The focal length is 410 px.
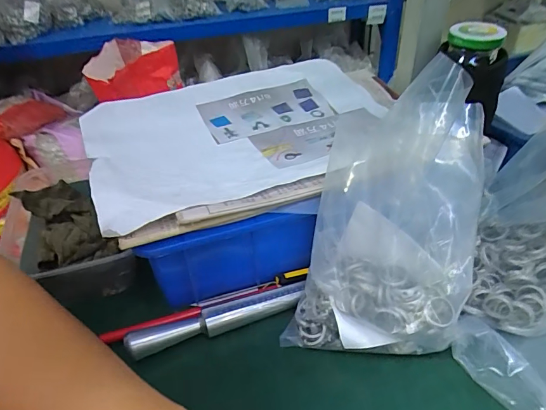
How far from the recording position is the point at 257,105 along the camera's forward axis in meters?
0.432

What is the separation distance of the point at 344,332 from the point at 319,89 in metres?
0.274

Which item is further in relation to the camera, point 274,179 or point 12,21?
point 12,21

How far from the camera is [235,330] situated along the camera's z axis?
0.331 meters

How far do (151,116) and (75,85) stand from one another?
1.848m

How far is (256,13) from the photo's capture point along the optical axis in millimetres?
2078

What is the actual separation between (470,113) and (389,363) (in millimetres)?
187

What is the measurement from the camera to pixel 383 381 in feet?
0.961

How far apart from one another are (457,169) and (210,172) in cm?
19.0

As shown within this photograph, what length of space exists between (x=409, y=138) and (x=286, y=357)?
0.621ft

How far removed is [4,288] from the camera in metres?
0.241

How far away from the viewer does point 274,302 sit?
0.334 meters

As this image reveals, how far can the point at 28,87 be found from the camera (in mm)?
2069

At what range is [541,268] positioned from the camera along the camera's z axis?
340 mm

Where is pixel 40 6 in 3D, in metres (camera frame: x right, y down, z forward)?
(-1.105, -0.944, 1.926)

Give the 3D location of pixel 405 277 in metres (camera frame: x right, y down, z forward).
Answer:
(0.093, 0.050, 0.284)

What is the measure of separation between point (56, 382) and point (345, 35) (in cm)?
194.6

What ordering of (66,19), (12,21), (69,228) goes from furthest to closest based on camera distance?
(66,19), (12,21), (69,228)

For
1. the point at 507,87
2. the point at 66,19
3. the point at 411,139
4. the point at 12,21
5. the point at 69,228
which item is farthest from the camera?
the point at 66,19

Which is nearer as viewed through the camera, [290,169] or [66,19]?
[290,169]

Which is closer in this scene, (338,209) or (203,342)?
(338,209)

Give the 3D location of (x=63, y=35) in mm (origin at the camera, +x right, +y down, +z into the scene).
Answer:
(-1077, -870, 2081)

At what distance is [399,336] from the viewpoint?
0.929ft
